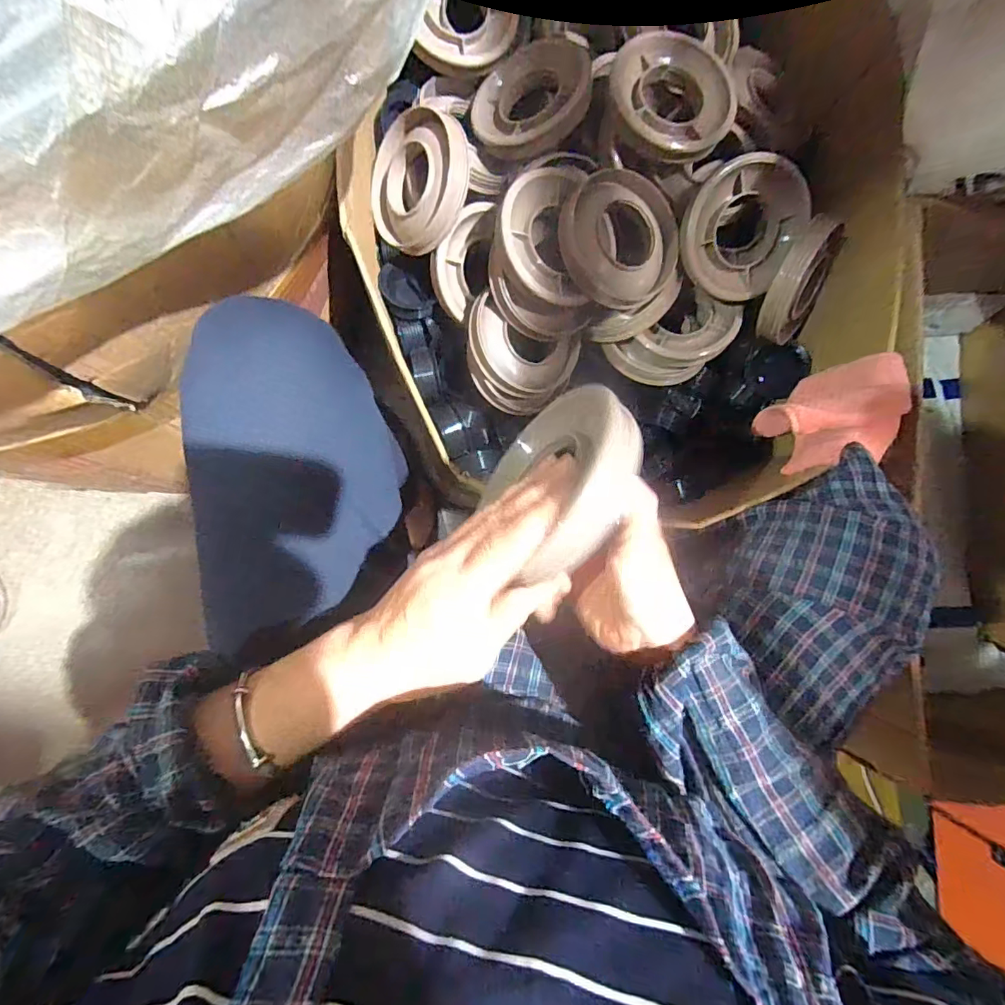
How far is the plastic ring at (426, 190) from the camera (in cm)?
49.8
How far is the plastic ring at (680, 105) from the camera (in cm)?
48.9
